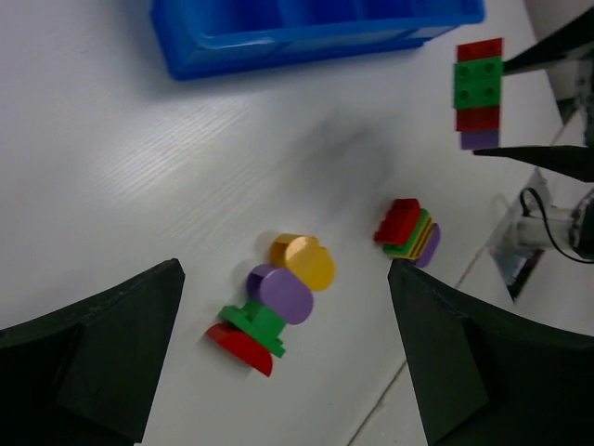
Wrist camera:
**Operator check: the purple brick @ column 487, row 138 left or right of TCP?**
Right

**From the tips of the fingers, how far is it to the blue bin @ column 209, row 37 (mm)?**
Approx. 175 millimetres

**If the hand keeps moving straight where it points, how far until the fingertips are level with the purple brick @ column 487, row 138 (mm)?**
Approx. 159 millimetres

